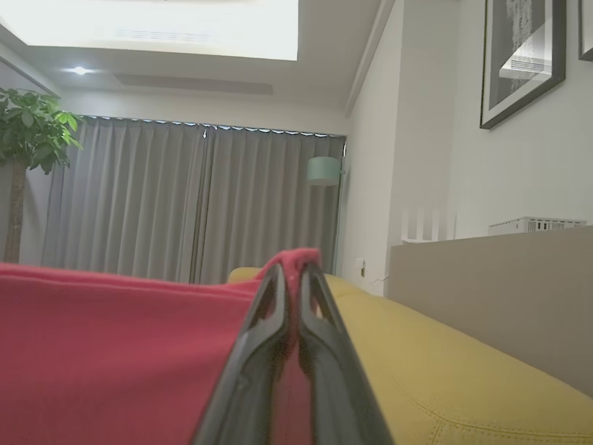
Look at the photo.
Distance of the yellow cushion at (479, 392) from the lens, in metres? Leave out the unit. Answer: 0.390
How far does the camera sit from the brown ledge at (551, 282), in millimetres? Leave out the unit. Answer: 604
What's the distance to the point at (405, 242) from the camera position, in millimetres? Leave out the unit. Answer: 1594
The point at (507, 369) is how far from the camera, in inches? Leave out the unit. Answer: 18.1
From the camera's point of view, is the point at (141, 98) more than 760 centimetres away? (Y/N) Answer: N
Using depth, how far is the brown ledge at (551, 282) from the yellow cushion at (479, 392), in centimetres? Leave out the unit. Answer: 32.6
